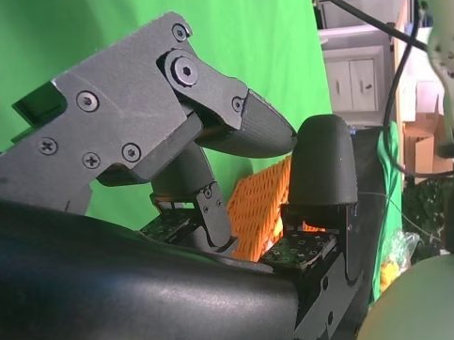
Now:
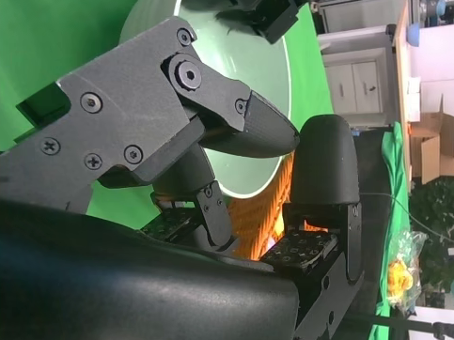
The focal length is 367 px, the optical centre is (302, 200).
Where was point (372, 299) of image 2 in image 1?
[364, 299]
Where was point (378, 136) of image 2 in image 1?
[374, 136]
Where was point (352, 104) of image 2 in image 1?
[348, 102]
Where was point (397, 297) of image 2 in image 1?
hidden
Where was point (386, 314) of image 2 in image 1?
hidden
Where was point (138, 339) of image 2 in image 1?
on the gripper
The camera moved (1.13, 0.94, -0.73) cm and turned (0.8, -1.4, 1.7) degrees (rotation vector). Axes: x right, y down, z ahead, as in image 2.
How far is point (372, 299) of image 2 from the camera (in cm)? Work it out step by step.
Same point in image 1: (364, 299)
Lens distortion: small
Without the rotation = (364, 299) rotated by (-0.8, 1.4, -1.7) degrees = (377, 303)
Shift in x = 377 - 372 = 5 px, too small to triangulate
Depth by eye ≈ 101.1 cm
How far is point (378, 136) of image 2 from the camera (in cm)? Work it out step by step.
Same point in image 1: (374, 136)
Lens distortion: small
Without the rotation = (374, 136) rotated by (-0.8, 1.4, -1.7) degrees = (381, 139)
Shift in x = 381 - 378 = 3 px, too small to triangulate
Depth by eye ≈ 144.3 cm
